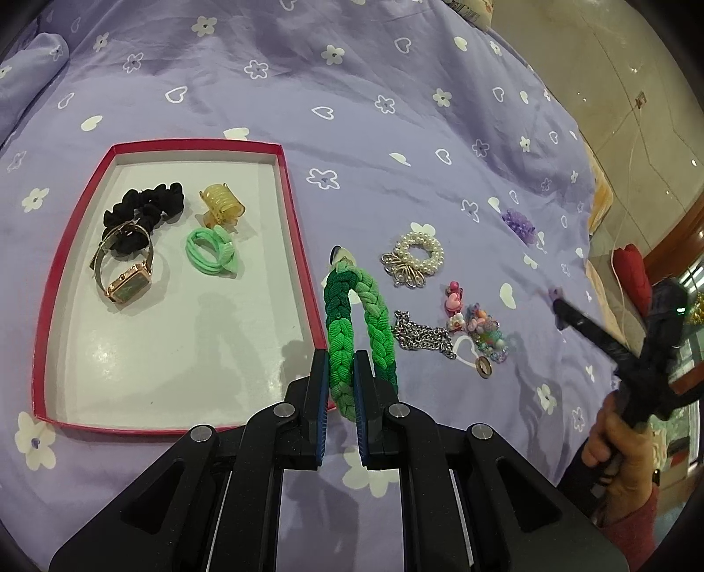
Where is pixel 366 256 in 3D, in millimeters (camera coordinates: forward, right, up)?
(266, 26, 33)

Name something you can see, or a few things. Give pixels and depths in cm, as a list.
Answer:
- bed (352,110): 39.1 cm
- purple flower (519,224): 42.5 cm
- green braid (341,339): 11.9 cm

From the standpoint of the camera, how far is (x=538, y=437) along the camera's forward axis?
0.20 metres

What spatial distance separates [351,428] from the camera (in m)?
0.17

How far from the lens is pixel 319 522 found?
4.35 inches

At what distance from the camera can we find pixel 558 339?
1.027 ft

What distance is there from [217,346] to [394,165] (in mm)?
340

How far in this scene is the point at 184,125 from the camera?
27.5cm

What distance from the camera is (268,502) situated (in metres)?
0.05

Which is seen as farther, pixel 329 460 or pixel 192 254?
pixel 192 254

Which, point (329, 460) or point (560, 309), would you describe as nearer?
point (329, 460)

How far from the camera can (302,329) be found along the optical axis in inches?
7.95

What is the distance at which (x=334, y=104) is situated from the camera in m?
0.38

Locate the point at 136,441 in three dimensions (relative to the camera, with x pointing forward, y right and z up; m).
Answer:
(0.111, -0.124, -0.093)

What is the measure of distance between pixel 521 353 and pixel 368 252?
22.5 centimetres

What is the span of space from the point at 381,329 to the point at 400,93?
51.1 cm

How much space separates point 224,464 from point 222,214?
194mm

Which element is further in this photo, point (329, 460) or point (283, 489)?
point (329, 460)
